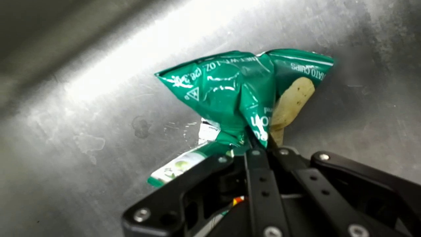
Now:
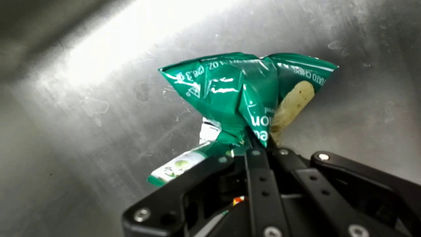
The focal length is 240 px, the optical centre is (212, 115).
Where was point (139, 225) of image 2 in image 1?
on the gripper
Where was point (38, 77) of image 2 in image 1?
[30, 113]
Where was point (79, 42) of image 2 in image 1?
[74, 76]
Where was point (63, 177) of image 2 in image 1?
[53, 223]
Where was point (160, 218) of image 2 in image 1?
on the gripper
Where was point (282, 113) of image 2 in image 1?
moved
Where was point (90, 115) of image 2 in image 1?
[84, 151]
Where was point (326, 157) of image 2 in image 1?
on the gripper
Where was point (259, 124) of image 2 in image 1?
moved
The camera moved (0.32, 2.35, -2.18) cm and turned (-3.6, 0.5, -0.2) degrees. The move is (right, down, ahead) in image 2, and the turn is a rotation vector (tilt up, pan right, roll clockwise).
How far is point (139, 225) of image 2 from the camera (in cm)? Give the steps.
In image 1: it moves with the camera, so can't triangulate
Estimated depth ≈ 8.0 cm
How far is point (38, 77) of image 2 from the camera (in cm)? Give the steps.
In image 1: (30, 113)
Lens distortion: small
Without the rotation = (30, 113) rotated by (3.6, -0.5, 0.2) degrees = (26, 97)
Shift in y = 97 − 77 = 20 px
Pixels from centre = 97 − 115 = -18 px
Depth = (focal length × move down − pixels from centre × move ahead) ÷ shift = (240 × 2.35 − (-18) × (-2.18)) ÷ 20 = (564 − 39.24) ÷ 20 = 524.76 ÷ 20 = 26.2 cm
